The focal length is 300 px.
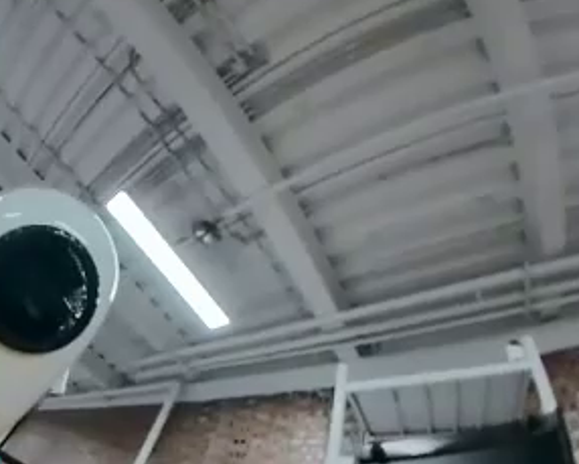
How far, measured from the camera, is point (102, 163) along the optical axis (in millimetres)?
2338

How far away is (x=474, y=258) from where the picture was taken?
233.6 cm

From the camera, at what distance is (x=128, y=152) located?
2284 mm

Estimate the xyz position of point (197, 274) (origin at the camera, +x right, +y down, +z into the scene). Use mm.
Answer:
(-635, 278, 2070)

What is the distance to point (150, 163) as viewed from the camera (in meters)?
2.307

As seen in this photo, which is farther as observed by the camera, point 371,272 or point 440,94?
point 371,272

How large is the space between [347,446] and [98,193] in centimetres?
290.6

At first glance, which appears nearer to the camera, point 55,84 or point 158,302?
point 55,84

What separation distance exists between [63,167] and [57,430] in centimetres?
335.9

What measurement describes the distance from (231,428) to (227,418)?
0.418ft

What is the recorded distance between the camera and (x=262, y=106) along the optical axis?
2054 mm

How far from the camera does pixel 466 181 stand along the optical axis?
82.84 inches

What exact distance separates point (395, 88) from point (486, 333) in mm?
1842

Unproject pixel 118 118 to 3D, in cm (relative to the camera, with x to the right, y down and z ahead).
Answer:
(-121.9, -93.6, 215.7)

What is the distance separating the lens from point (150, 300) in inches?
118.23

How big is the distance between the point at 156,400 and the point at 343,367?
2.352 metres

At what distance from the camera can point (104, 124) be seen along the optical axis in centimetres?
218.0

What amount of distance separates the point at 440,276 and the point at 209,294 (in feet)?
5.943

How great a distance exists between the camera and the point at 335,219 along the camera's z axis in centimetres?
236.6

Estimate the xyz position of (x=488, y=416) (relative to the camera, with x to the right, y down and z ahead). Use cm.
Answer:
(121.9, 93.7, 147.4)
